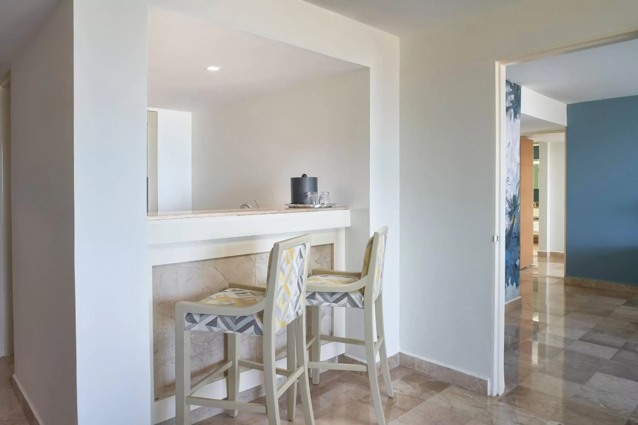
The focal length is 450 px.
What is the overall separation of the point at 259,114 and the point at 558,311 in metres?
3.63

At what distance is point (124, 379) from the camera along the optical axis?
6.58 feet

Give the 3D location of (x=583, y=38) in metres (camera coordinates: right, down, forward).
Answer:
(1.39, -0.91, 2.36)

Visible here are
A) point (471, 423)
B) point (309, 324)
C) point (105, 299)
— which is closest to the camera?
point (105, 299)

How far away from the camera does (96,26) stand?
74.0 inches

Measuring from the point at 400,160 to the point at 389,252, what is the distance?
0.67m

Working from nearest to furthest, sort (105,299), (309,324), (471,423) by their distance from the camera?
1. (105,299)
2. (471,423)
3. (309,324)

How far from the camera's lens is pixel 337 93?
322 cm

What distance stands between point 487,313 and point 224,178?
2.82m

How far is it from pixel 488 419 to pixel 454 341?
0.56 m

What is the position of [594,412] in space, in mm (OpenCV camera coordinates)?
(1568, 1140, 2562)

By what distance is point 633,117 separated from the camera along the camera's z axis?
5.49 metres

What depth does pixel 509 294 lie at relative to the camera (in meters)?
4.97

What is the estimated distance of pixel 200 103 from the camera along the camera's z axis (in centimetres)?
436

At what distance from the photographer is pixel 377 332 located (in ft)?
8.81

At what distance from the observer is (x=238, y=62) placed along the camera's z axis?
9.61ft

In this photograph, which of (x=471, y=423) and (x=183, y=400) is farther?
(x=471, y=423)

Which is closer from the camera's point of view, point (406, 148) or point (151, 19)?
point (151, 19)

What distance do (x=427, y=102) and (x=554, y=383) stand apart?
80.0 inches

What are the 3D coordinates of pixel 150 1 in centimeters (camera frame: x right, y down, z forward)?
(-76, -96, 203)

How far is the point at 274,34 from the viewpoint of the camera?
97.1 inches

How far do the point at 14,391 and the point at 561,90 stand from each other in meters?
5.82

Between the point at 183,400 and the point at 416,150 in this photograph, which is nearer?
the point at 183,400
